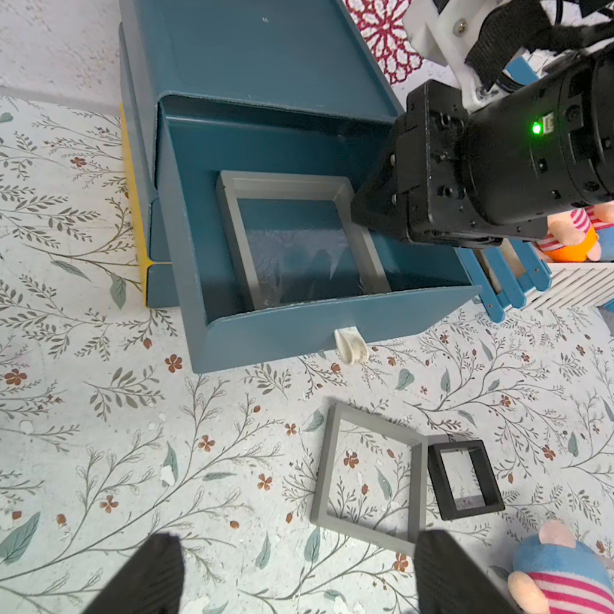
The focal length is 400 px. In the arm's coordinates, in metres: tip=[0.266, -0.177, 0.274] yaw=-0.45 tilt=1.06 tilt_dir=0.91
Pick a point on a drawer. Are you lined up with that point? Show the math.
Drawer: pixel (323, 324)
Where the gripper would land, going straight down: (183, 576)
Error right in the image ≈ 0.038 m
Error up in the image ≈ 0.112 m
Image right, in the arm's axes = (cos(yaw), sin(yaw)) = (cos(-0.45), sin(-0.45)) = (0.900, -0.435)
Image up, in the arm's axes = (-sin(yaw), cos(yaw)) = (0.435, 0.900)
Move = error right × image right + error up × image up = 0.038 × (0.900, -0.435) + 0.112 × (0.435, 0.900) = (0.083, 0.084) m
Goal = tip + move = (0.266, -0.177) + (0.083, 0.084) = (0.349, -0.093) m
Distance to move = √(0.083² + 0.084²) = 0.118 m
Lined up (within 0.02 m)? 0.118 ≥ 0.02, so no
